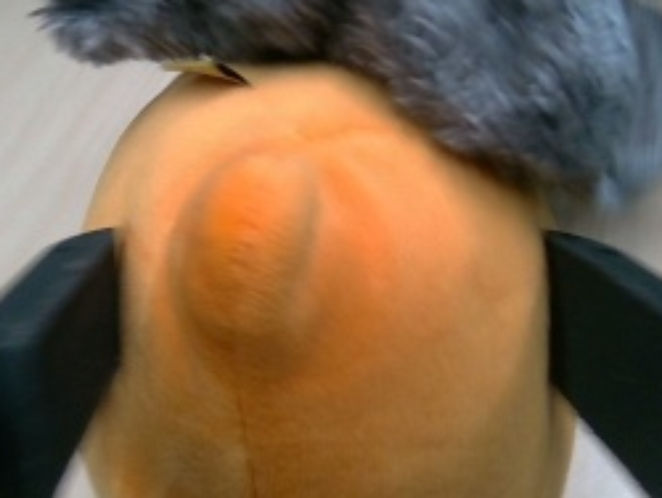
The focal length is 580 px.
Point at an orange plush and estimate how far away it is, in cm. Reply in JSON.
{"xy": [334, 409], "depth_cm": 7.4}
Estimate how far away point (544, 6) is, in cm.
9.2
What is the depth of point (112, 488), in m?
0.09
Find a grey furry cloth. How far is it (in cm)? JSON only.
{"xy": [480, 14], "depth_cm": 9.5}
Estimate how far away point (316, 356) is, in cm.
7.3
